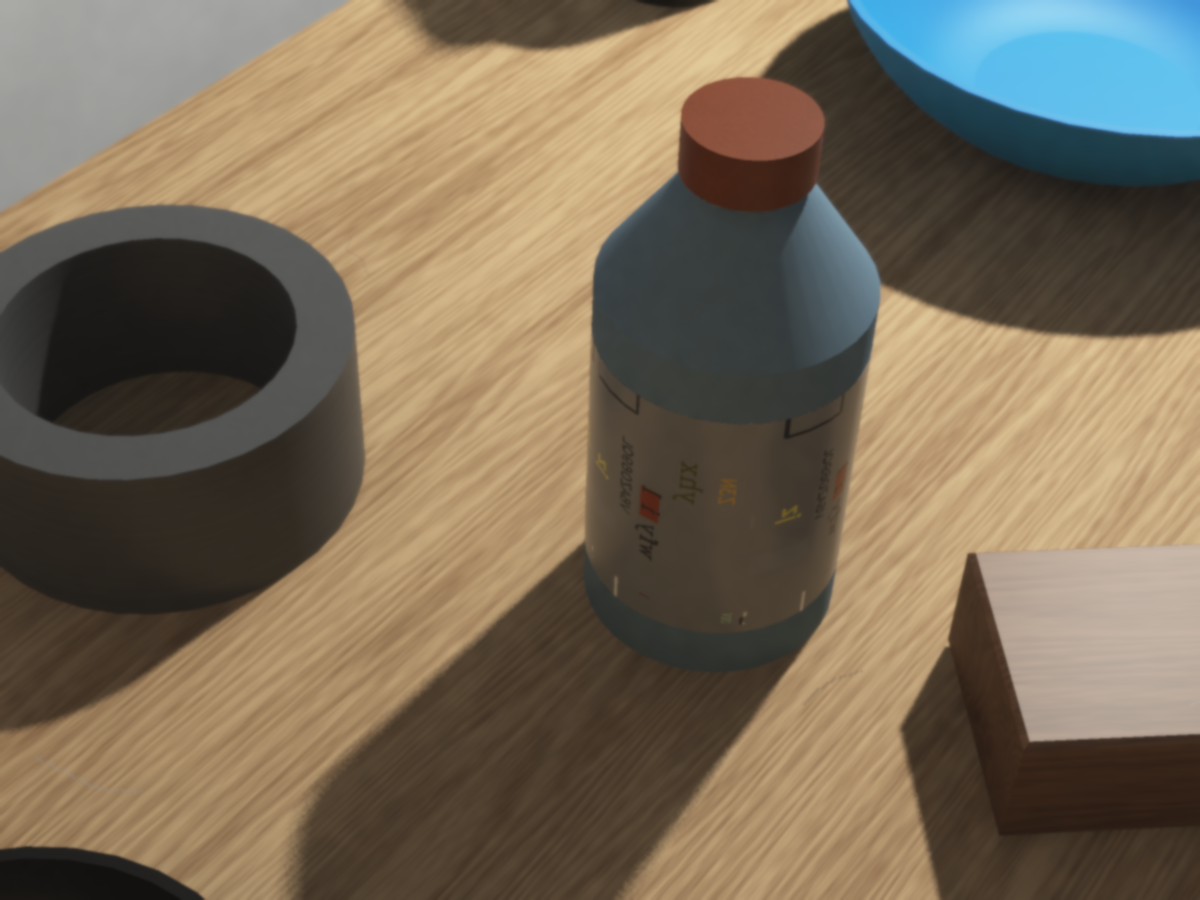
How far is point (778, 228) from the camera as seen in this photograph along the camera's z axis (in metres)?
0.42

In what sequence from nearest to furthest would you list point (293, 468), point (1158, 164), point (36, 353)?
point (293, 468)
point (36, 353)
point (1158, 164)

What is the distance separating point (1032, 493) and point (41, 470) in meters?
0.26

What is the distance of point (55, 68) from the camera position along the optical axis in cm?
110.2

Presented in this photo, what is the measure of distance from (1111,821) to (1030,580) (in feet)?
0.19

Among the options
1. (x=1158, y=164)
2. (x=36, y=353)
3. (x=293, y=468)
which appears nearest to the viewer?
(x=293, y=468)

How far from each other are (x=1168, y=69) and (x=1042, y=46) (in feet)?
0.14

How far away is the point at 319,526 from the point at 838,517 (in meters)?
0.13

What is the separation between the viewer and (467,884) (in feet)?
1.46

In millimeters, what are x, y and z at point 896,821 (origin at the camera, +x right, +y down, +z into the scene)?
(69, 86, 461)

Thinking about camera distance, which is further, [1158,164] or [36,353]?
[1158,164]

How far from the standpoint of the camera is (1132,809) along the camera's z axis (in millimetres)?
454

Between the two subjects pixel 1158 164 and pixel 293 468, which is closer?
pixel 293 468

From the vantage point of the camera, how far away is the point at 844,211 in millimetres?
625

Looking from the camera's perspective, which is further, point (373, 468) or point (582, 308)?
point (582, 308)

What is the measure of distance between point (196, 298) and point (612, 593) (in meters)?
0.15

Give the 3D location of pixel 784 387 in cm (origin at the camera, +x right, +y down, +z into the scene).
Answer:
(3.9, -1.3, 42.6)

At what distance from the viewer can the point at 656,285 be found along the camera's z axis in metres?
0.42

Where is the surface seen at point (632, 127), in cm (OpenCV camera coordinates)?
(1.1, -10.6, 65.4)

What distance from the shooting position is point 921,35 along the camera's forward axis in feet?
2.22

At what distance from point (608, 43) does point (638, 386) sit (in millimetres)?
284

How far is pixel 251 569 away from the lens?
19.68 inches

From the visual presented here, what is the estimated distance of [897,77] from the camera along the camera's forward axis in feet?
2.02
